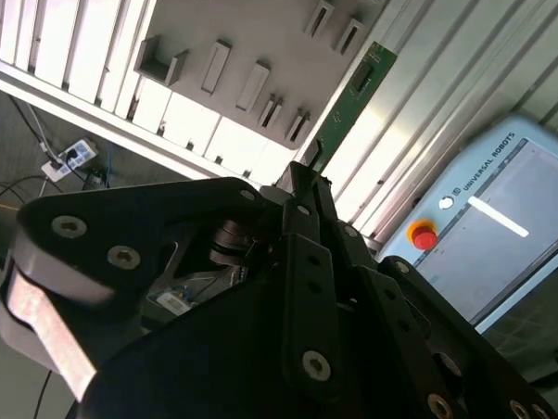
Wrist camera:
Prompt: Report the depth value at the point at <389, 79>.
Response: approx. 41.1 cm

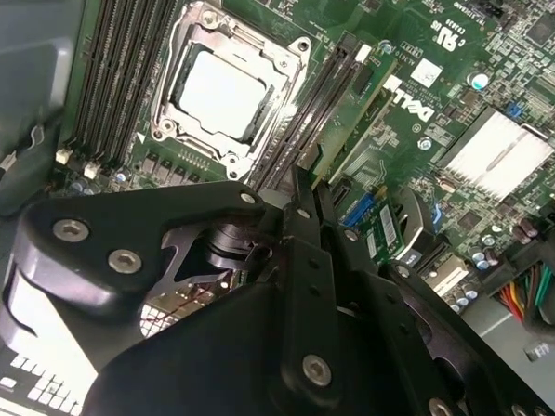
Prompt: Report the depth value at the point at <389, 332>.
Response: approx. 8.3 cm

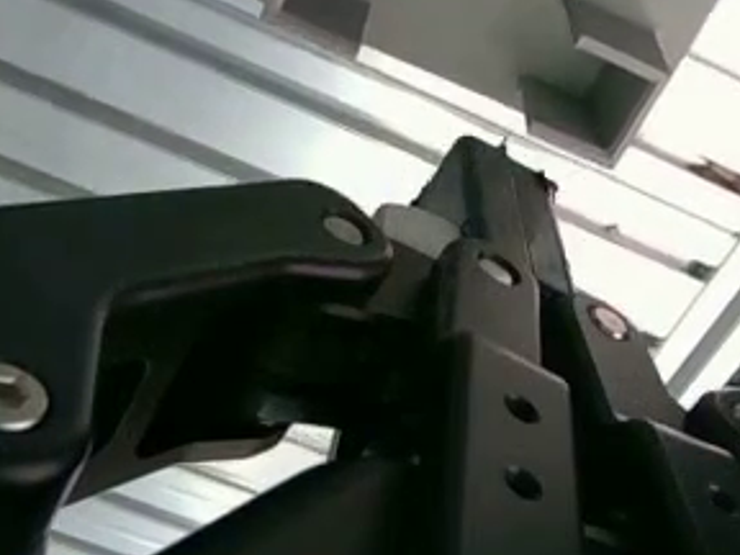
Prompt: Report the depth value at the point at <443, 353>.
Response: approx. 10.3 cm

